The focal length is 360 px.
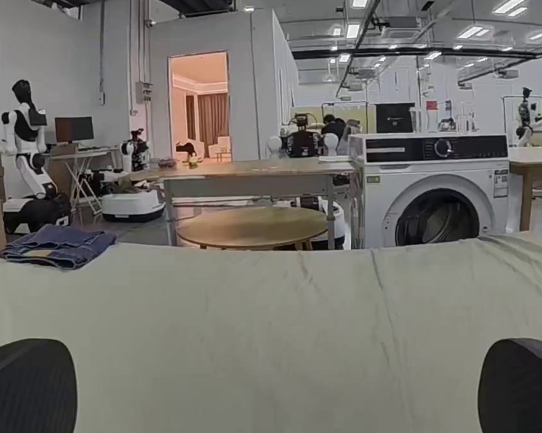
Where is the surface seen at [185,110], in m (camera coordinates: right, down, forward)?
(-1.673, -2.032, 6.718)

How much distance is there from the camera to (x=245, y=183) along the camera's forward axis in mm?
1507

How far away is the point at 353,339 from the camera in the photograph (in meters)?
0.51

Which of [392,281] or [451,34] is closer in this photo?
[392,281]

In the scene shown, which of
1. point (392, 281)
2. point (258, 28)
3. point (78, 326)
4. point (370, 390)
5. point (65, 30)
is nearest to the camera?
point (370, 390)

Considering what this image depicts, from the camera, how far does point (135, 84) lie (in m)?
5.66

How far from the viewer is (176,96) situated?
656.5cm

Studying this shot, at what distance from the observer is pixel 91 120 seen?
5213mm

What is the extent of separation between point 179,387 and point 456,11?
9566 mm

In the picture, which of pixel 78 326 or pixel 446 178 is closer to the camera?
pixel 78 326

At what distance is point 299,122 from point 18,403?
8.845ft

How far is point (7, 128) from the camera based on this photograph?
2803 mm

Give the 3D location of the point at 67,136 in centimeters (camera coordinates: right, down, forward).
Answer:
(-286.9, -105.2, 450.9)

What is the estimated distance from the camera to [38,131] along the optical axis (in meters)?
3.13

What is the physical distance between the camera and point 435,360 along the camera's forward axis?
1.401ft

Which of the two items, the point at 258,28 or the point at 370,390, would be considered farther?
the point at 258,28

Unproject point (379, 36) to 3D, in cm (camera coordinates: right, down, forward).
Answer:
(257.1, -417.0, 753.3)

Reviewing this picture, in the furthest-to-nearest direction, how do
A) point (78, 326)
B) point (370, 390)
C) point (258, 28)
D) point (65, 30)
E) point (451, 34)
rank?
point (451, 34)
point (258, 28)
point (65, 30)
point (78, 326)
point (370, 390)

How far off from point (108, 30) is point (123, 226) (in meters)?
3.92

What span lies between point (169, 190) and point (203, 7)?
5.18 metres

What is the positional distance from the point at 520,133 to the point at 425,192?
5.85 meters

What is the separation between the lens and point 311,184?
1.49m

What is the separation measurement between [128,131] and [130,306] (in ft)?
18.43
